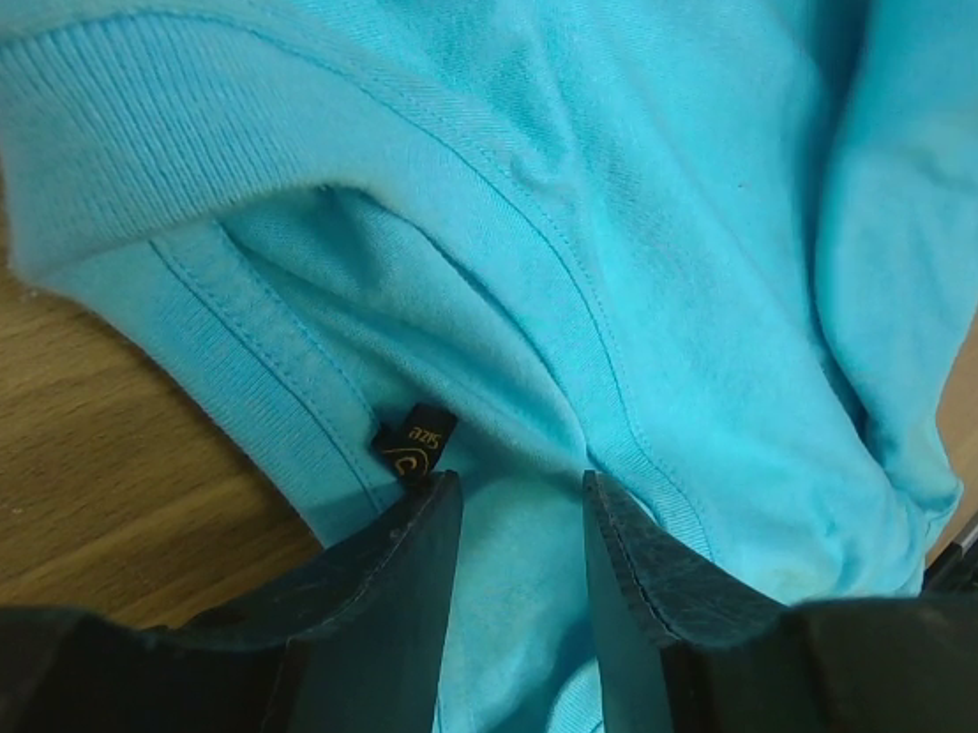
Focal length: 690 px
If the image is split into two equal columns numbered 0 and 1 from the left, which holds the fabric near (671, 230), column 0 or column 1? Column 1
Would the fabric near (671, 230) be left of centre in a horizontally flipped copy of this image? Yes
